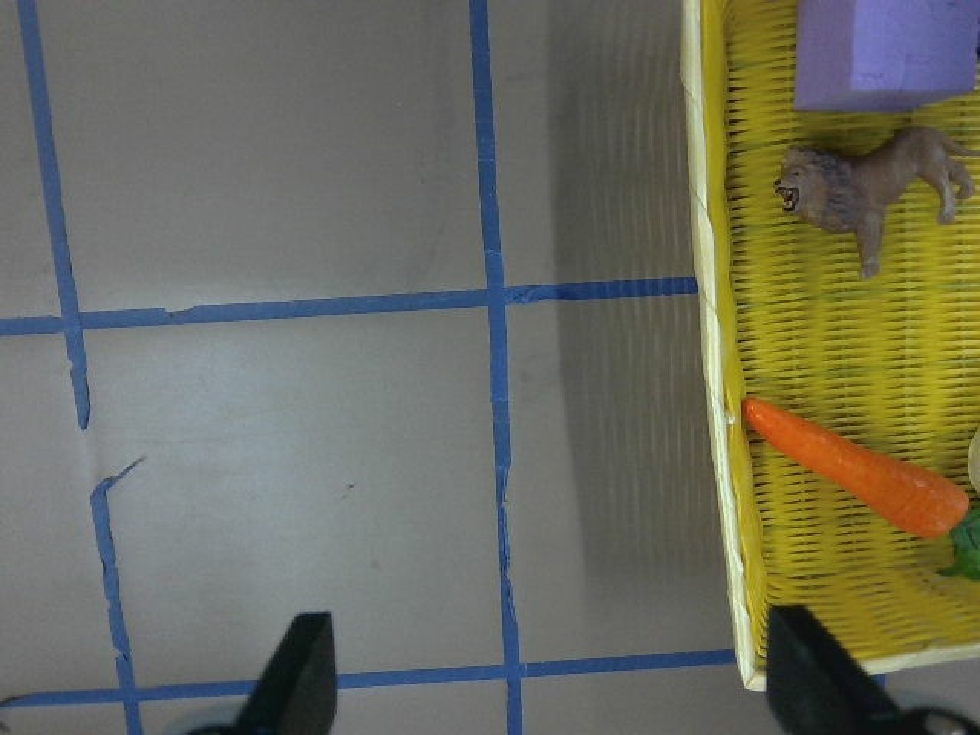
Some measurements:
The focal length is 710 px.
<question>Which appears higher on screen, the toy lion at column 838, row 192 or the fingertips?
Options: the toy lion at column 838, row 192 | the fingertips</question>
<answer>the toy lion at column 838, row 192</answer>
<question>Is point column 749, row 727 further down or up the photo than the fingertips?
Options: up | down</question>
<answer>down</answer>
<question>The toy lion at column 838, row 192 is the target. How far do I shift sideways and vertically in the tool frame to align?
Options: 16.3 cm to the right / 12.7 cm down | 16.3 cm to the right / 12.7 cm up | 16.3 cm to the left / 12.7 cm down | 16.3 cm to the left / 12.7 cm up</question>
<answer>16.3 cm to the right / 12.7 cm up</answer>
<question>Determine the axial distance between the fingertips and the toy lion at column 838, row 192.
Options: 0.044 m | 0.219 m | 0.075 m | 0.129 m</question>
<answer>0.219 m</answer>
